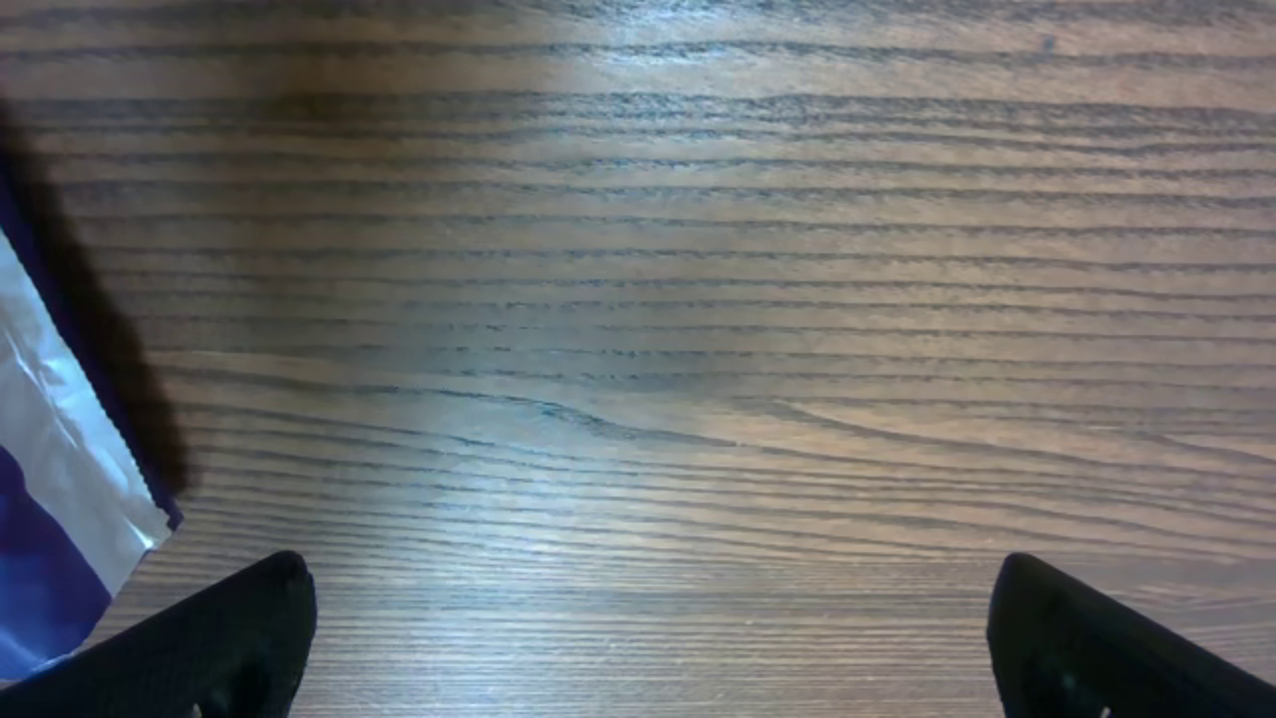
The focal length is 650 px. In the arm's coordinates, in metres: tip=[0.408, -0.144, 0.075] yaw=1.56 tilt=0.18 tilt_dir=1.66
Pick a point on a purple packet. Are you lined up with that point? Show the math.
Purple packet: pixel (60, 521)
Spot straight below the gripper: (582, 358)
Gap right in the image ≈ -0.104 m
Gap up in the image ≈ -0.010 m
Image right, in the arm's axes = (cos(yaw), sin(yaw)) = (cos(1.56), sin(1.56)) = (0.011, 1.000)
Image up, in the arm's axes = (-sin(yaw), cos(yaw)) = (-1.000, 0.011)
Move = gap right · image right + gap up · image up = -0.104 · (0.011, 1.000) + (-0.010) · (-1.000, 0.011) = (0.009, -0.104) m
Target = tip + move = (0.408, -0.144) + (0.009, -0.104) = (0.417, -0.248) m
Length of the move = √(0.009² + (-0.104)²) = 0.104 m
Lined up (within 0.02 m)? 0.104 ≥ 0.02, so no
